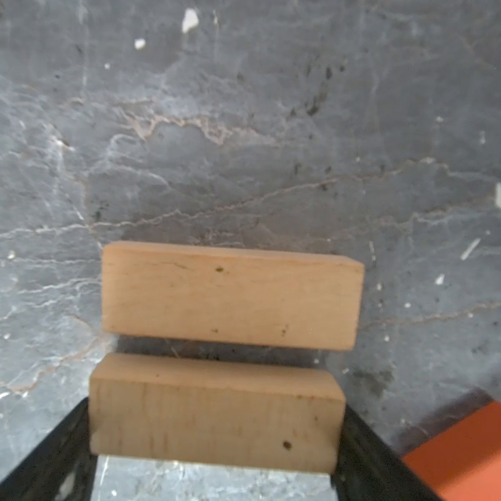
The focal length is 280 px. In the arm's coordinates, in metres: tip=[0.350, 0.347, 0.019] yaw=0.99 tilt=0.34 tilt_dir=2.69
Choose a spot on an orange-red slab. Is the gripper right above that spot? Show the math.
Orange-red slab: pixel (491, 455)
Going straight down, the gripper lands at: (212, 411)
Offset right in the picture ≈ 0.086 m
Offset up in the picture ≈ -0.007 m
Picture right, in the arm's axes = (cos(yaw), sin(yaw)) = (cos(0.99), sin(0.99)) = (0.549, 0.836)
Picture up, in the arm's axes = (-sin(yaw), cos(yaw)) = (-0.836, 0.549)
Move = offset right * picture right + offset up * picture up = 0.086 * (0.549, 0.836) + (-0.007) * (-0.836, 0.549) = (0.053, 0.068) m
New position = tip + move = (0.350, 0.347) + (0.053, 0.068) = (0.403, 0.415) m
Length of the move = sqrt(0.053^2 + 0.068^2) = 0.086 m
Lined up (within 0.02 m)? 0.086 >= 0.02, so no
